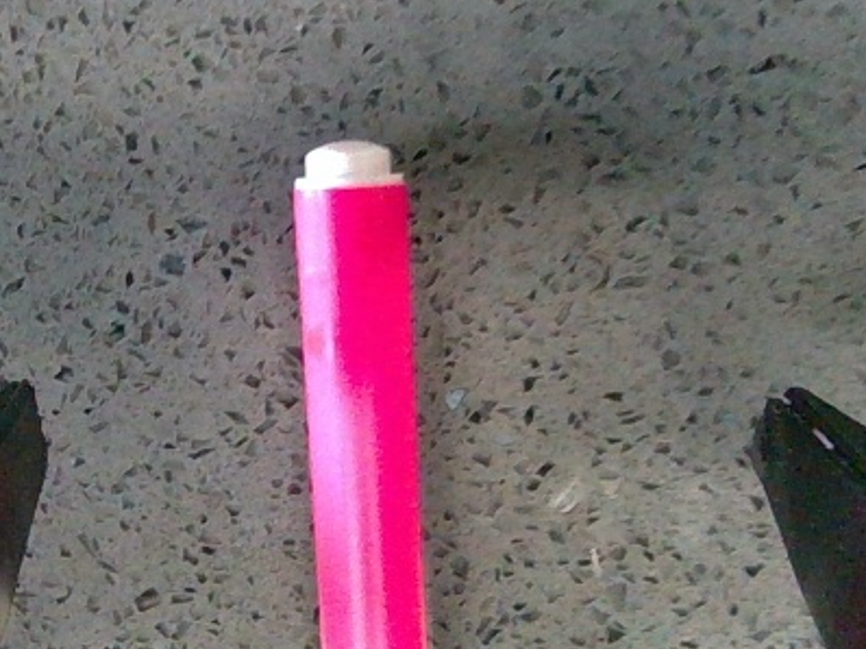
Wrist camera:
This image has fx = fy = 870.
Question: distance from camera to the pink pen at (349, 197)?
Answer: The depth is 4.5 inches.

Question: how to center the jaws on the pink pen? left or right, up or down, how much
Answer: Adjust 0.1 inches to the left and 0.6 inches up.

